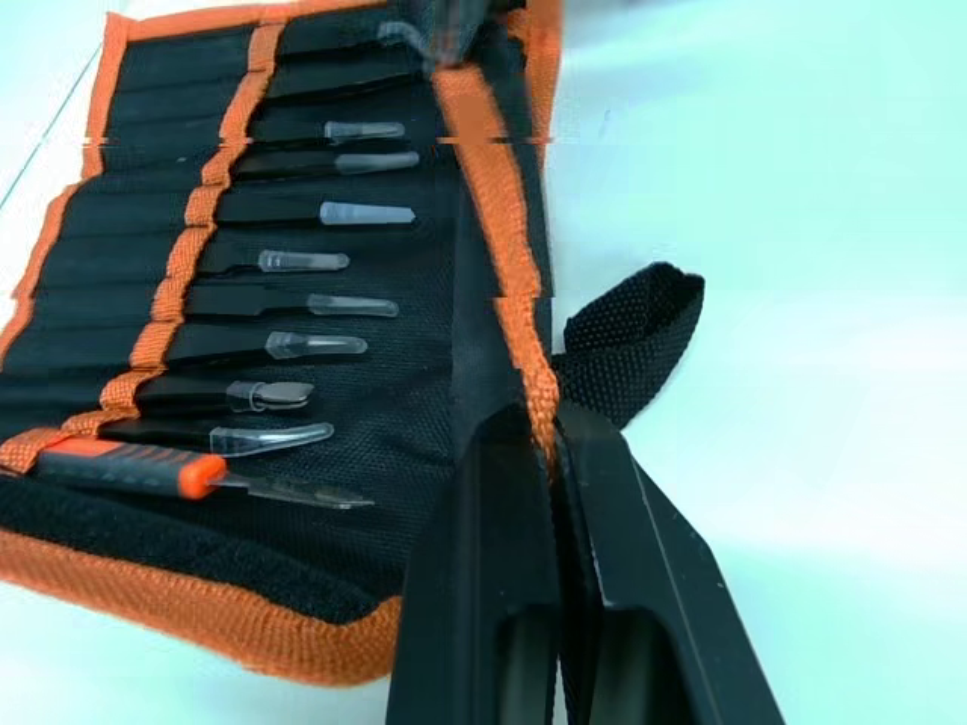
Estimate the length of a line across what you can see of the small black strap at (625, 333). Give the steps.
Actual size: about 2.2 cm
Edge pixels: (582, 308), (677, 363)
Size in pixels = sqrt((677 - 582)^2 + (363 - 308)^2) = 110 px
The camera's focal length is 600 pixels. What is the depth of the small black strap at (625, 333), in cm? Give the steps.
Depth = focal length * actual size / size in pixels = 600 * 2.2 / 110 = 12.0 cm
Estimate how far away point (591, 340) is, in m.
0.118
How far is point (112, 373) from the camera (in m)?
0.154
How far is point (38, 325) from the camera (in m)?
0.173
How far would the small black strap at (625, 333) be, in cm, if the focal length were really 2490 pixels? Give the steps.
Depth = focal length * actual size / size in pixels = 2490 * 2.2 / 110 = 49.8 cm
